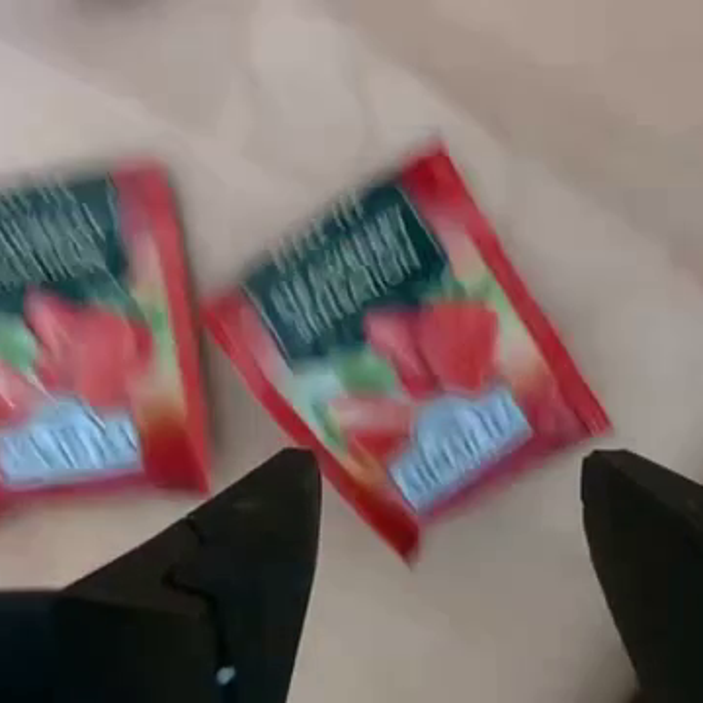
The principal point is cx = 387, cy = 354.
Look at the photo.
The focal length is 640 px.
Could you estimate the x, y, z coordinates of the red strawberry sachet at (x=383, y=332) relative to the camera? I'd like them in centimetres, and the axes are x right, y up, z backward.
(-0.1, 0.5, -14.3)
